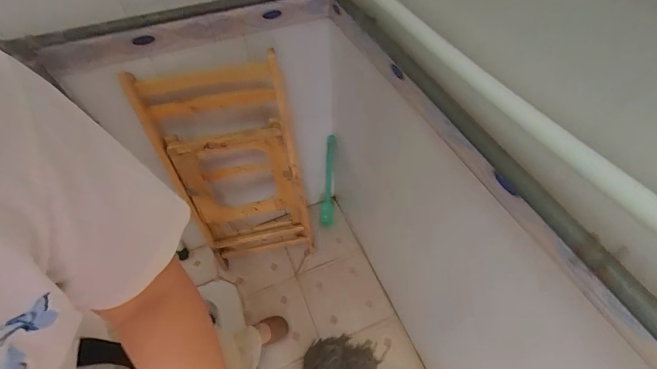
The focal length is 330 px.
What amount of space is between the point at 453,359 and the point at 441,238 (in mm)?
428

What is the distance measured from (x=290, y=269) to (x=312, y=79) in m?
0.769

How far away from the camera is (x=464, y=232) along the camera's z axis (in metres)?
1.260

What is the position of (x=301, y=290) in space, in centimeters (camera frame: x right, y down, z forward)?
(-11.1, 43.6, 135.8)

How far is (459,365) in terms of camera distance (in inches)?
42.61

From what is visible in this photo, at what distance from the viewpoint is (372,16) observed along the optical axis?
2.333ft

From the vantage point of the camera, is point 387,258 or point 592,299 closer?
point 592,299

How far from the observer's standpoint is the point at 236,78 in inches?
36.03

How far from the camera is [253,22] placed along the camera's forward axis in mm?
871

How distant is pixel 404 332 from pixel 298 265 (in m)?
0.491

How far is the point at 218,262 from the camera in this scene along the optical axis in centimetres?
136.1

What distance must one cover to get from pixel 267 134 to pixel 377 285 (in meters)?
0.770

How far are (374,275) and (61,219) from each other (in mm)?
1275

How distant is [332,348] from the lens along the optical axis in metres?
1.157

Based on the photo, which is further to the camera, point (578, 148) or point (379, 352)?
point (379, 352)

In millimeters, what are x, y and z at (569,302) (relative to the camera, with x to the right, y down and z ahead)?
(688, 336, 946)

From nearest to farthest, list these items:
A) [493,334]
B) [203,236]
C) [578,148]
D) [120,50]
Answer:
[578,148] < [120,50] < [493,334] < [203,236]

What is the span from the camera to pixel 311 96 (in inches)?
46.83

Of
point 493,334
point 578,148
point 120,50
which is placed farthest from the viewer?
point 493,334

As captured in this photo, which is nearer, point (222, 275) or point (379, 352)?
point (379, 352)

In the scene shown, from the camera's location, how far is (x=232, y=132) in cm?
99.3

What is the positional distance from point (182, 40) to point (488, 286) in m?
1.205

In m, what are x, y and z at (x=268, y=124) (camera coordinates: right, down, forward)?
(-0.179, -0.179, 0.998)
